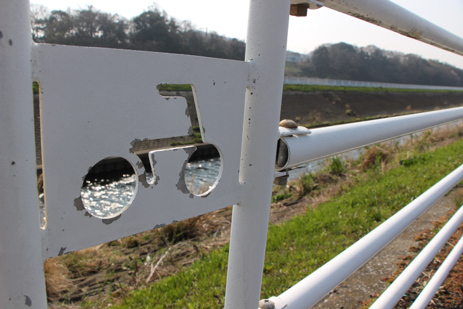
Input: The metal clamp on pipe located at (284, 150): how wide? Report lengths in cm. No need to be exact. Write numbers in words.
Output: four centimetres
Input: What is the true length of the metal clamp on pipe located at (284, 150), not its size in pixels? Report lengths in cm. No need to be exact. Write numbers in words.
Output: eight centimetres
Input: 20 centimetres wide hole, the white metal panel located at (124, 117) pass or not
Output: no
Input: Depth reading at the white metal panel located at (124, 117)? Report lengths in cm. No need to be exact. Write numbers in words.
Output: fifty-one centimetres
